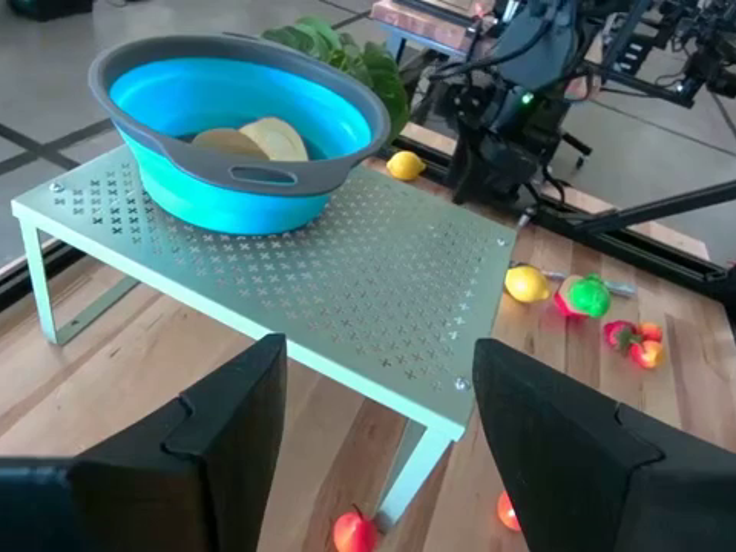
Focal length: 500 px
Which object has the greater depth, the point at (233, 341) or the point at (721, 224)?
The point at (721, 224)

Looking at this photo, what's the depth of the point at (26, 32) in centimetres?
270 centimetres

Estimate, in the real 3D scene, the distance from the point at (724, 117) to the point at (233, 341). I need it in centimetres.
496 centimetres

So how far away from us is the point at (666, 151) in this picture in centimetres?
347 centimetres

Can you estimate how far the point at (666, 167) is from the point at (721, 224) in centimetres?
78 centimetres

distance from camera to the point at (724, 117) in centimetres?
419 centimetres

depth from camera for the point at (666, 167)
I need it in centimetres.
321 centimetres

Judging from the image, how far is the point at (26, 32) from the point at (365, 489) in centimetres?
340 centimetres

